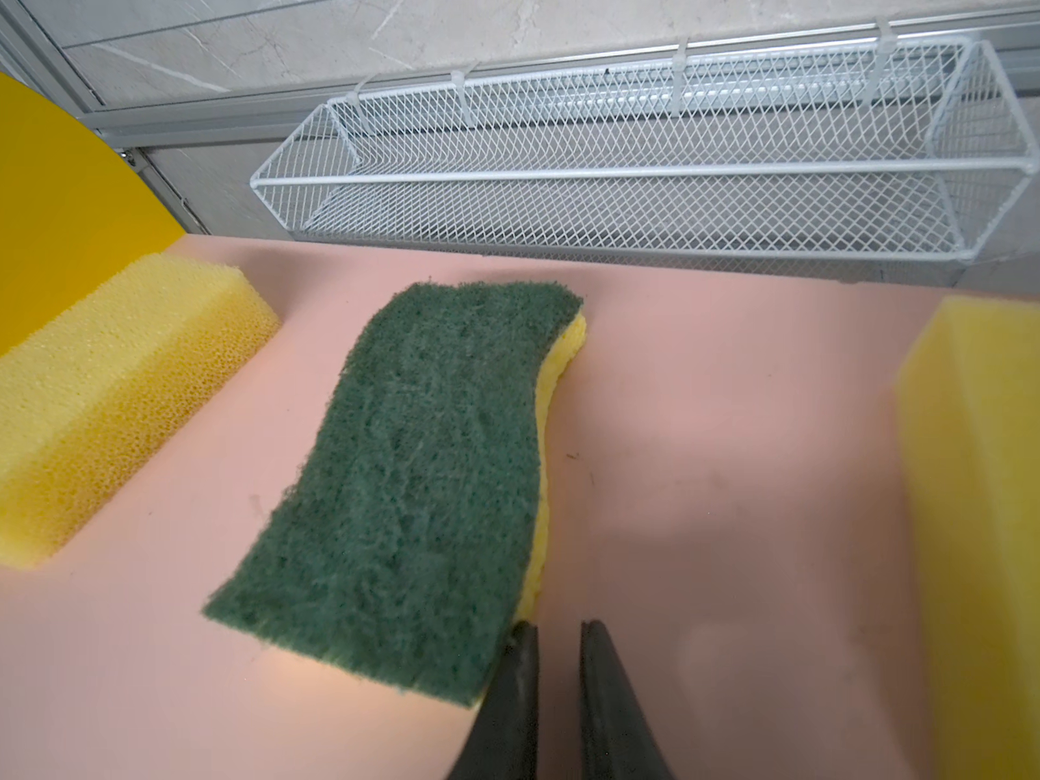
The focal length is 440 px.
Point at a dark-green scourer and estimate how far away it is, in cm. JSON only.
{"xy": [407, 474], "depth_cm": 10.8}
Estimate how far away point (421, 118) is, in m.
0.338
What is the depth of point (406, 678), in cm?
8.2
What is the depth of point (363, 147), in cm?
37.1
